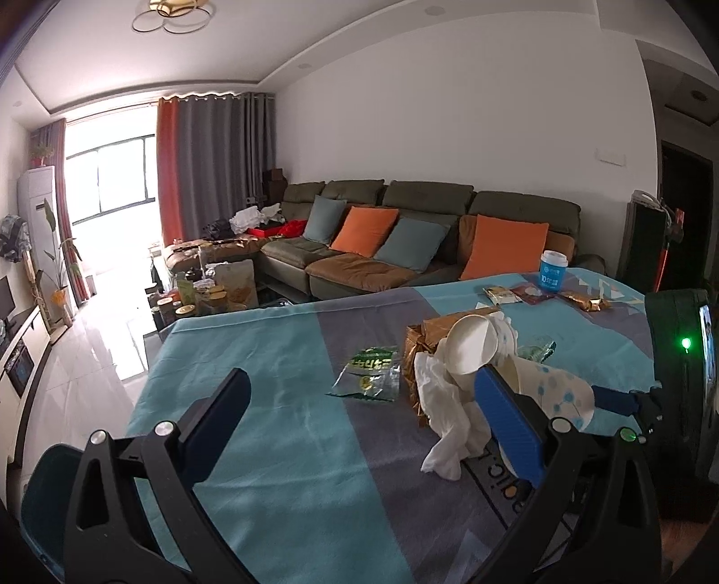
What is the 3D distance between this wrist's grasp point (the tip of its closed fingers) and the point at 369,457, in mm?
100

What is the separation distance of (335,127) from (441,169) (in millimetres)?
1394

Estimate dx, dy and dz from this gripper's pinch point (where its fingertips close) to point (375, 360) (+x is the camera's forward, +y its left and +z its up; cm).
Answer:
(10.9, -1.1, -2.7)

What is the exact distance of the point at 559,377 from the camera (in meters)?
0.17

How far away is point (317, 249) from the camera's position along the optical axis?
6.686ft

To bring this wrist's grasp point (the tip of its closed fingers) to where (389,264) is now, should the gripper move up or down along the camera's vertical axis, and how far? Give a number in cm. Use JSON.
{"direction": "up", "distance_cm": 19.0}

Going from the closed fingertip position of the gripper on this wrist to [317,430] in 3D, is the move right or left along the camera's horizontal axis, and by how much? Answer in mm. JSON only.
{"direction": "left", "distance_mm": 37}

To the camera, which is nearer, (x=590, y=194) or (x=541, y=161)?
(x=590, y=194)

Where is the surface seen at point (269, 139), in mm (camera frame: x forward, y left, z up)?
(3399, 1343, 2173)

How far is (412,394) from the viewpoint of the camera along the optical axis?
0.23 m

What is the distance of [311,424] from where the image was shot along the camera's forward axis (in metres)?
0.21

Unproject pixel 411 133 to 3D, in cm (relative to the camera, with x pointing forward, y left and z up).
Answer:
(198.9, -39.5, 128.7)

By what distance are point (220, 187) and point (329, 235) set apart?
6.851 ft

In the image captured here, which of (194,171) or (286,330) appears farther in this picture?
(194,171)

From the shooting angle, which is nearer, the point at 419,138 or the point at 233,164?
the point at 419,138

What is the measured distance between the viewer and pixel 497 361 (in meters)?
0.18

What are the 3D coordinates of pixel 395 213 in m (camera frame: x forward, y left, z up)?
(1.871, -0.226, 0.539)

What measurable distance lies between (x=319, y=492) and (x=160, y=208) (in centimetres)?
368.4

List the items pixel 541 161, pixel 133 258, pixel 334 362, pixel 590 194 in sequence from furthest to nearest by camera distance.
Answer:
pixel 133 258
pixel 541 161
pixel 590 194
pixel 334 362

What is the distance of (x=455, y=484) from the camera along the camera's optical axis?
150 millimetres

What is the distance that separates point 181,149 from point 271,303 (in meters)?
2.99

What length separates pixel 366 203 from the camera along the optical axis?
216.7 cm

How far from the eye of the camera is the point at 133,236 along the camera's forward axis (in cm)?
298.8

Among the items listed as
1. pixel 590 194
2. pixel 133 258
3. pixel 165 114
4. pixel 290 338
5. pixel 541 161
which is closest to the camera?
pixel 290 338

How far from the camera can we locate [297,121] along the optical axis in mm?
2985

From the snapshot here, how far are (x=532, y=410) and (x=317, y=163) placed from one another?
3241 mm

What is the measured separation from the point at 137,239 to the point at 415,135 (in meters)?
3.96
